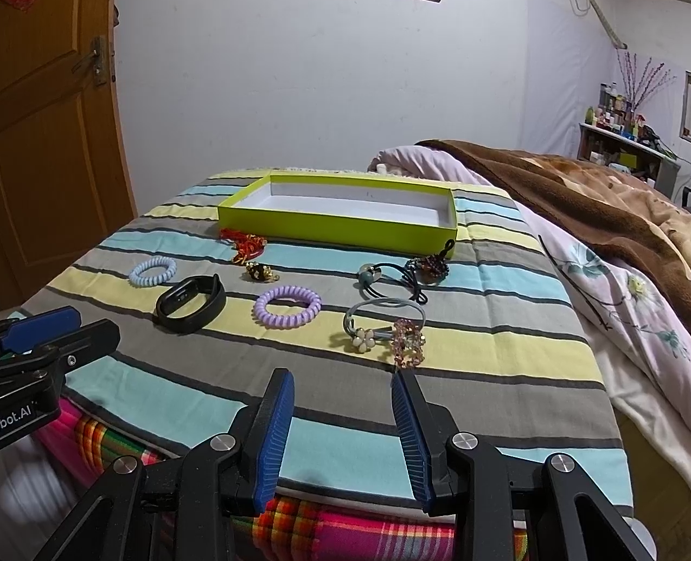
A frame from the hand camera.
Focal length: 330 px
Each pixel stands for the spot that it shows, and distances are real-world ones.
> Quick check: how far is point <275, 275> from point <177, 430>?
approximately 17.7 cm
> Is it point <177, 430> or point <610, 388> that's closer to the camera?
point <177, 430>
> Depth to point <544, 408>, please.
approximately 17.8 cm
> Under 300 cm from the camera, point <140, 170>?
yep
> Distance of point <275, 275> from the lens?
approximately 31.2 cm
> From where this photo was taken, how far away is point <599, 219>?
approximately 57.4 cm
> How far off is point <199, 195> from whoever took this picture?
approximately 52.8 cm
